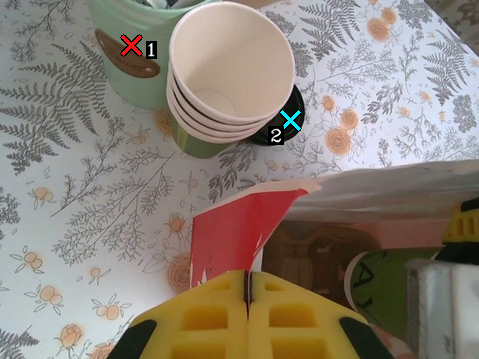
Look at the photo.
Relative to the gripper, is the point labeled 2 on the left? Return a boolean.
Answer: False
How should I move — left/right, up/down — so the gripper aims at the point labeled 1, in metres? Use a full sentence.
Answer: To point right at the point labeled 1, I need to shift 0.088 m to the left and 0.068 m up.
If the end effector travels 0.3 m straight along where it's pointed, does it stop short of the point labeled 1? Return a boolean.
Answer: False
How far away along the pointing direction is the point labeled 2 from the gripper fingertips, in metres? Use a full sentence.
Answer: Only counting the approach direction, the point labeled 2 is forward of the fingertip plane by 0.282 m.
